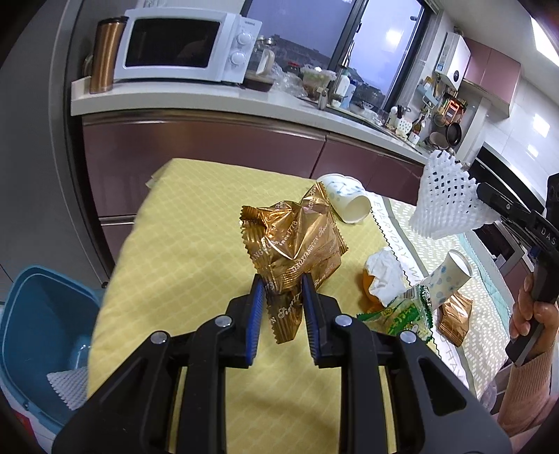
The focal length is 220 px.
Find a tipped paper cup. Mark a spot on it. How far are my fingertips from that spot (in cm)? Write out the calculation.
Where the fingertips would meet: at (282, 282), depth: about 13.1 cm
Tipped paper cup: at (344, 203), depth: about 31.1 cm
Forward = object depth - fingertip depth = 31.1 - 13.1 = 18.0 cm
Right of the fingertips: about 9.2 cm
Down from the fingertips: about -6.9 cm
Total distance = sqrt(forward^2 + right^2 + down^2) = sqrt(18.0^2 + 9.2^2 + (-6.9)^2) = 21.4 cm
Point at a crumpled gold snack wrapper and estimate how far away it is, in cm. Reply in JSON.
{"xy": [293, 241], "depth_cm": 12.0}
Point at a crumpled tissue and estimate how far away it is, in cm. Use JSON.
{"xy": [384, 276], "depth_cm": 20.3}
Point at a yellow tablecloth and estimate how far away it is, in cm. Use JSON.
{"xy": [196, 244], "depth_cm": 20.4}
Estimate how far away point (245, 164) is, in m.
0.600
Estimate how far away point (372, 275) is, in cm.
21.3
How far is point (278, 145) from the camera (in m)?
0.603
